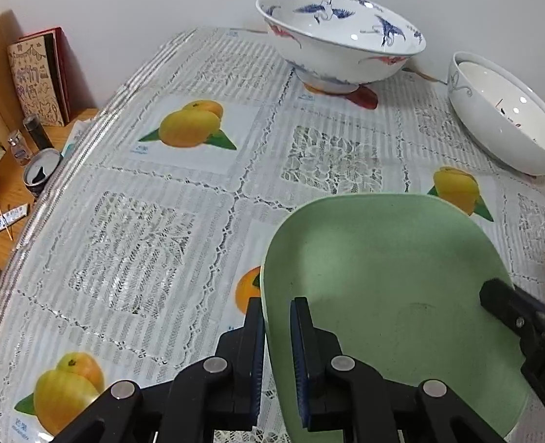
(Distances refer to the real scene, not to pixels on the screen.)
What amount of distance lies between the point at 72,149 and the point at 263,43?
0.880 feet

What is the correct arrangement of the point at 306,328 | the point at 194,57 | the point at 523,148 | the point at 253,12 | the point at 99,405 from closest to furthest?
the point at 99,405 < the point at 306,328 < the point at 523,148 < the point at 194,57 < the point at 253,12

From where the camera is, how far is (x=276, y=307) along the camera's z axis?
0.129 meters

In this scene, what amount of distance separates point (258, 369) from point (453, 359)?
0.127 metres

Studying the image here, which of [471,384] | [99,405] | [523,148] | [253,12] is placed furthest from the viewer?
[253,12]

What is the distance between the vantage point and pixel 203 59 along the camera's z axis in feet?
1.032

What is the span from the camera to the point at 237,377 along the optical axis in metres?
0.074

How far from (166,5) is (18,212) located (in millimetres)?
418

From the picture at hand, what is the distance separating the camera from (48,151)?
0.882 feet

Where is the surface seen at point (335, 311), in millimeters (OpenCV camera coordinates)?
(32, 45, 145)

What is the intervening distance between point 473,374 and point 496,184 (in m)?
0.213

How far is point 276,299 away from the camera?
0.130m

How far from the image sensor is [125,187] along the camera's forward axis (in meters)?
0.214

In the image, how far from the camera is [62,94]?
0.459 meters

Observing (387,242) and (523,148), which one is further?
(523,148)

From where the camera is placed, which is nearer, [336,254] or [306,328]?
[306,328]

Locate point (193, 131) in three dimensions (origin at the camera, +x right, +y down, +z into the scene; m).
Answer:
(-0.069, -0.079, 0.249)

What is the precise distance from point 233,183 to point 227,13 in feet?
1.008

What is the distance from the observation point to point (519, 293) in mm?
118

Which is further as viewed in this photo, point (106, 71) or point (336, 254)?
point (106, 71)

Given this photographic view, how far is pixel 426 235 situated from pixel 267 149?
143 mm

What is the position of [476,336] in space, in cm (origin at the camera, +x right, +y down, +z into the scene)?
(11.9, 6.6, 13.6)

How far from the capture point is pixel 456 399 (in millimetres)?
56
